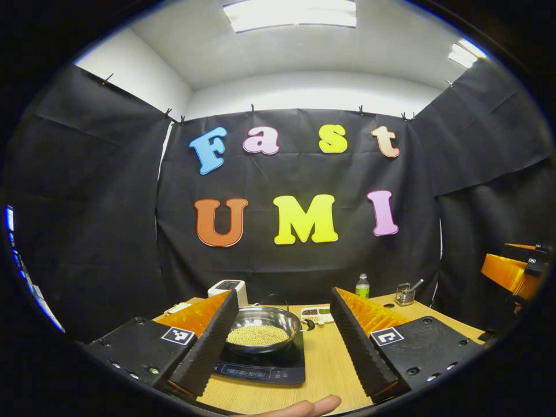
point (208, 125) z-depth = 118 cm
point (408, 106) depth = 117 cm
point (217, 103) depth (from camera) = 153 cm
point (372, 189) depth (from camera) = 97 cm
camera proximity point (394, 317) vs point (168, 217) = point (394, 317)
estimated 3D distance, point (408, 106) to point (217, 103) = 188 cm
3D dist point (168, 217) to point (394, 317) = 119 cm
